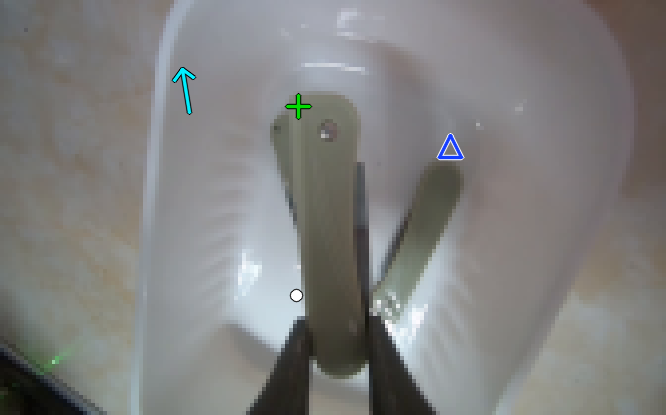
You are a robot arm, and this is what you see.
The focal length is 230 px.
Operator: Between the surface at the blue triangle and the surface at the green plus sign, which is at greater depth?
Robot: The surface at the blue triangle.
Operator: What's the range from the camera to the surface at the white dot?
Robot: 17.0 centimeters.
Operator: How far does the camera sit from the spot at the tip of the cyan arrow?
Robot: 9.5 centimeters.
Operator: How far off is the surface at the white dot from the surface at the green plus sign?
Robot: 13.3 centimeters.
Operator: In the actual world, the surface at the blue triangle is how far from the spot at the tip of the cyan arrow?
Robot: 14.0 centimeters.
